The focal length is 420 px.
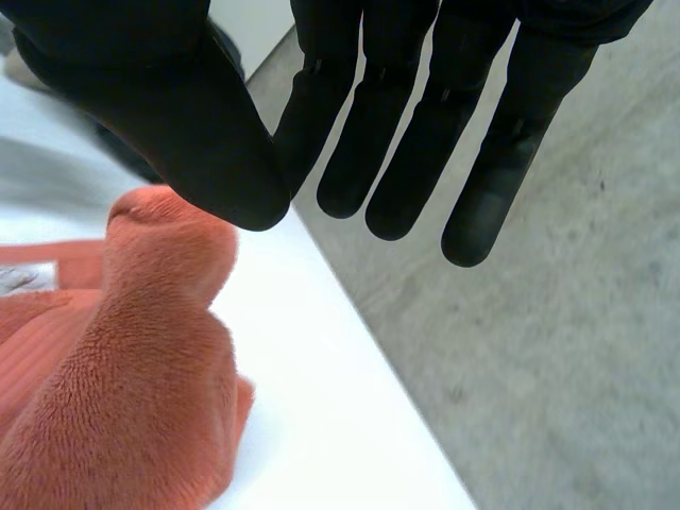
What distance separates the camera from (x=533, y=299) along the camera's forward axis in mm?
621

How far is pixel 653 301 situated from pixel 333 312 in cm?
44.3

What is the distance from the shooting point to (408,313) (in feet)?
2.365

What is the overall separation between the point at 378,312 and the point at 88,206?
1.595ft

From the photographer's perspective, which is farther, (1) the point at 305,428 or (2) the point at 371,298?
(2) the point at 371,298

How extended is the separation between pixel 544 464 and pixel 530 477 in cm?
2.9

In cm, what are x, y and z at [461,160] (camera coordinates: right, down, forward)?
(20.8, -15.0, 69.5)

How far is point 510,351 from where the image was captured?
2.068ft

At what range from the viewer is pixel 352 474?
1.521ft

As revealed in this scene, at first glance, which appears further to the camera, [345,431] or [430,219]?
[430,219]

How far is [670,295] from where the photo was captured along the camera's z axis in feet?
1.737

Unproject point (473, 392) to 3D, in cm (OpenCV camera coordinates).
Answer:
(21.4, 22.1, 65.3)

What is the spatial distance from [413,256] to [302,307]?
0.741 ft

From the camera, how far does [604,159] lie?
590mm

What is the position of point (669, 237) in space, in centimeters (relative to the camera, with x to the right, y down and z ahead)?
(43.4, -1.8, 53.9)

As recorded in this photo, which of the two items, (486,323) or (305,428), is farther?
(486,323)

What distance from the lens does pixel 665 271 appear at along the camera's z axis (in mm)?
536

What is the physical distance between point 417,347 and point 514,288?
0.612 ft

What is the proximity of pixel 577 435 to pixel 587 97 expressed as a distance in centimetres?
48.3

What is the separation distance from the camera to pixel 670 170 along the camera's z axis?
54.7cm

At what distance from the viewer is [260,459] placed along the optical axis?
1.282 feet
